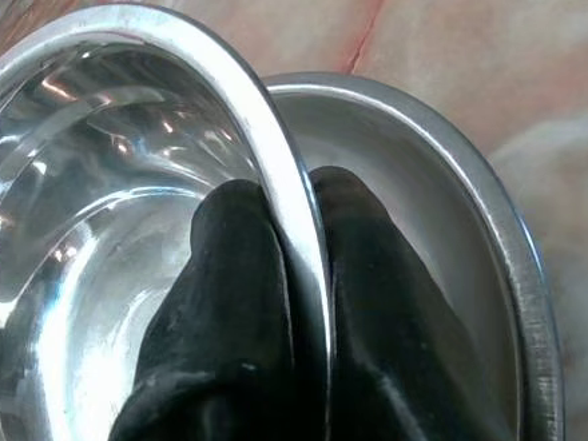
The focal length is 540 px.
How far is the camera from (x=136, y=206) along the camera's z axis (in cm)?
15.5

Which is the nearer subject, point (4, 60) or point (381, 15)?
point (4, 60)

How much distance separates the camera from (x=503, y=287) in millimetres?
101

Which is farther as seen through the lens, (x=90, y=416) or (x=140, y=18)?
(x=90, y=416)

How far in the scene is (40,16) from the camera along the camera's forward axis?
1.743 feet

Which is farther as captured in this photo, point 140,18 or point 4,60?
point 4,60

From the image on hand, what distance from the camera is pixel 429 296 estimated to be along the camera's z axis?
0.214 ft

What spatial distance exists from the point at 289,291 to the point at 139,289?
0.10m

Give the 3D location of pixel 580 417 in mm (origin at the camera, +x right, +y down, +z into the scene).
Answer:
(55, 38, 105)

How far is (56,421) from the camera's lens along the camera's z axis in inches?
6.01

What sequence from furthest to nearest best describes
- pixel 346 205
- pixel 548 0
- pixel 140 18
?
pixel 548 0 > pixel 140 18 > pixel 346 205

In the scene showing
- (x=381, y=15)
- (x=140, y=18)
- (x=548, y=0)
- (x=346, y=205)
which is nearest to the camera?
(x=346, y=205)

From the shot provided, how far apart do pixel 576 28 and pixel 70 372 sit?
0.562 feet

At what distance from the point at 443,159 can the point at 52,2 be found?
0.53m

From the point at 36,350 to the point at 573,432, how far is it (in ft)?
0.47

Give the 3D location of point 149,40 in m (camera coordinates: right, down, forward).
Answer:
(-0.027, -0.033, 0.100)

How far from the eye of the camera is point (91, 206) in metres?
0.16

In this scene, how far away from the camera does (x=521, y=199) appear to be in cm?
13.3

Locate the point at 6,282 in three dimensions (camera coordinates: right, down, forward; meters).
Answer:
(-0.090, 0.019, 0.162)

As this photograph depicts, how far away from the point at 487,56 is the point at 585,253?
69 mm

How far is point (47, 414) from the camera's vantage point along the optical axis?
154 millimetres

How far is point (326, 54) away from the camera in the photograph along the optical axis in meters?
0.21

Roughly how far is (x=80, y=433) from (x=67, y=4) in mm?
451
